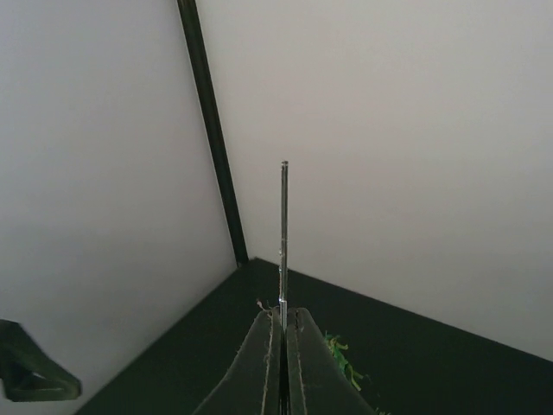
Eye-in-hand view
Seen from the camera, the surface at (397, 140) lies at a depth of 62.4 centimeters.
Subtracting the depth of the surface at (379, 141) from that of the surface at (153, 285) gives 20.2 centimeters.
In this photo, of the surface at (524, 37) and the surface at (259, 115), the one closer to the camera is the surface at (524, 37).
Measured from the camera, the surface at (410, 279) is 76.2 centimeters away.
